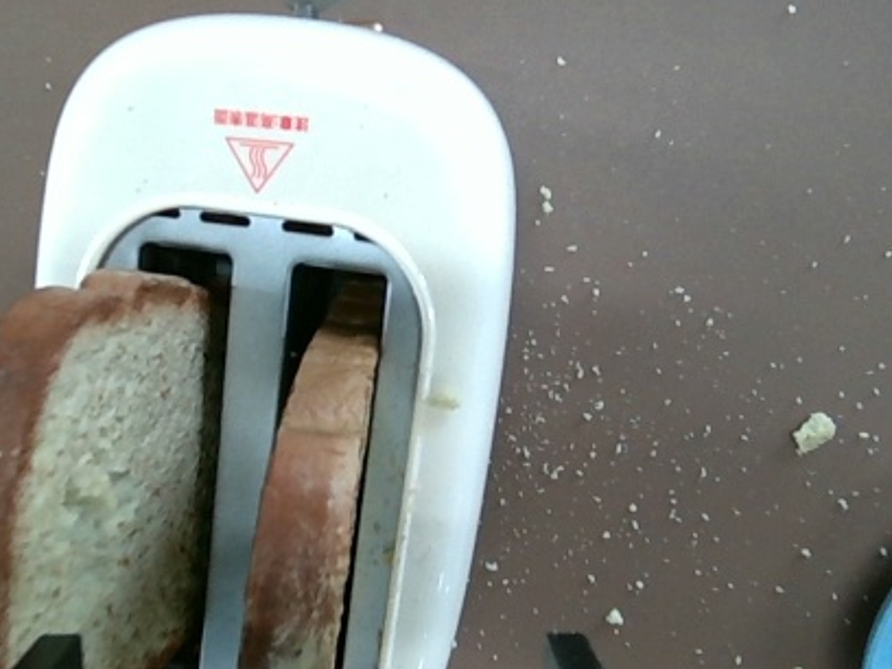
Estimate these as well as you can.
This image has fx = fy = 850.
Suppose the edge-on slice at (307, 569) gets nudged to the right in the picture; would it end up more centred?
yes
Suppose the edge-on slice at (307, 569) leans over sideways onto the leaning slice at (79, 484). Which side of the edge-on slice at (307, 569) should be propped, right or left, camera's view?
left
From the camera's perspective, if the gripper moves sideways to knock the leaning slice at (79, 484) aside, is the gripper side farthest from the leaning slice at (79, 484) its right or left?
right
